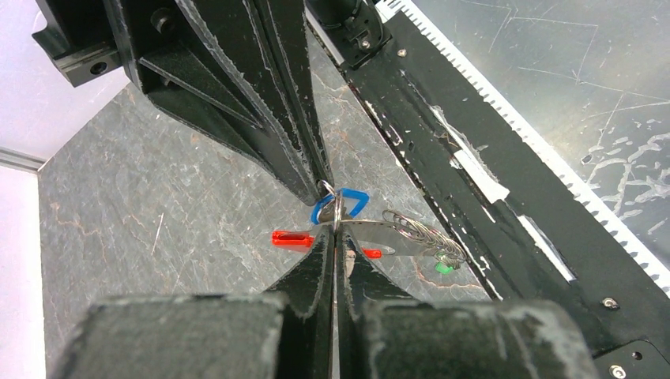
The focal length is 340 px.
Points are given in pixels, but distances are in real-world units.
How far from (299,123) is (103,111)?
803 mm

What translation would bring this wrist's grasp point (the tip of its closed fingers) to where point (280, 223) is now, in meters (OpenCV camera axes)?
(-0.079, 0.026, 0.310)

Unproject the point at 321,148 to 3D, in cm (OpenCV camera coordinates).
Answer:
(-0.7, -1.6, 13.0)

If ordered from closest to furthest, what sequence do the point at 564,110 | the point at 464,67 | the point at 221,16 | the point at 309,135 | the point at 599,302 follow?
1. the point at 221,16
2. the point at 309,135
3. the point at 599,302
4. the point at 564,110
5. the point at 464,67

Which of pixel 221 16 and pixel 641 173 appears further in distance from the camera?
pixel 641 173

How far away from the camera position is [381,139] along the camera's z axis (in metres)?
0.427

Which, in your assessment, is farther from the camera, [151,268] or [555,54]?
[151,268]

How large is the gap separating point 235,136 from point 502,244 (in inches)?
11.63

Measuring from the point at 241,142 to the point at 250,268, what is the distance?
13.94 inches

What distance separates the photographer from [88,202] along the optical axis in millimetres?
666

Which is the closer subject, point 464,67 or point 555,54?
point 555,54

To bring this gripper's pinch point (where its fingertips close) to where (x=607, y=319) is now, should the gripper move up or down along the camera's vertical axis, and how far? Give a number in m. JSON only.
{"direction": "down", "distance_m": 0.091}

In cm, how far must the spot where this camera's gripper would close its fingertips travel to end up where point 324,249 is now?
3.5

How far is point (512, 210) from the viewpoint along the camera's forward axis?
0.341 m

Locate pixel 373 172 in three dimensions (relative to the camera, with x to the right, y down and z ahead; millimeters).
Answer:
(40, -22, 421)

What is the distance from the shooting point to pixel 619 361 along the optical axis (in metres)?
0.276

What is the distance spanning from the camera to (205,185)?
537mm

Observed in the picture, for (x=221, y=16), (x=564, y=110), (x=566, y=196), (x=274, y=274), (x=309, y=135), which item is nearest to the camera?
(x=221, y=16)

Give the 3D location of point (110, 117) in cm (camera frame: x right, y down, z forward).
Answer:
(-48.5, -15.5, 71.3)

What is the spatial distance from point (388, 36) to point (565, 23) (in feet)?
0.665

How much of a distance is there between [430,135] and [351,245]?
1.021ft

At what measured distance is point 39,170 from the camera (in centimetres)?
78.2

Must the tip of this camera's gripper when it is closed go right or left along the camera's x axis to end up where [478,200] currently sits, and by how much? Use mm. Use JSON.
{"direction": "right", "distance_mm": 148}

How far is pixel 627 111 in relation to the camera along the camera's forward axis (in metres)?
0.321

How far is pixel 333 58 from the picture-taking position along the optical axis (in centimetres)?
49.6

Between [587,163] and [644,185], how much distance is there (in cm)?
4.7

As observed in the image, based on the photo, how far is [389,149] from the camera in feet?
1.378
